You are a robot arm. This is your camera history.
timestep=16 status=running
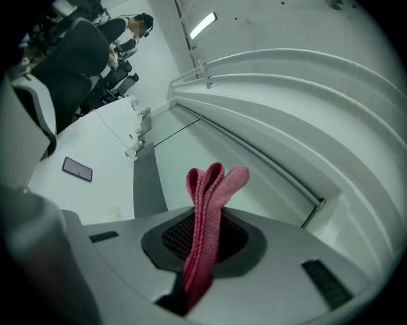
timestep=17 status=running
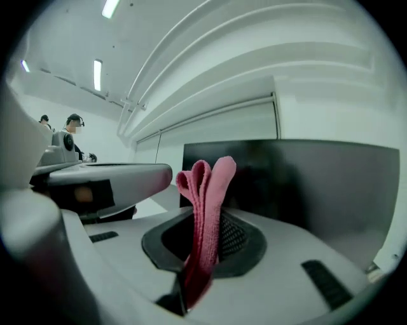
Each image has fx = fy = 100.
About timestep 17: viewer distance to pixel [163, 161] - 1574 millimeters
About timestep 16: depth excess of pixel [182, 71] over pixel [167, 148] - 1625 millimeters
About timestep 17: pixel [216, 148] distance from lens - 214 millimeters
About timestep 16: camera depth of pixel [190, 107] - 2117 millimeters
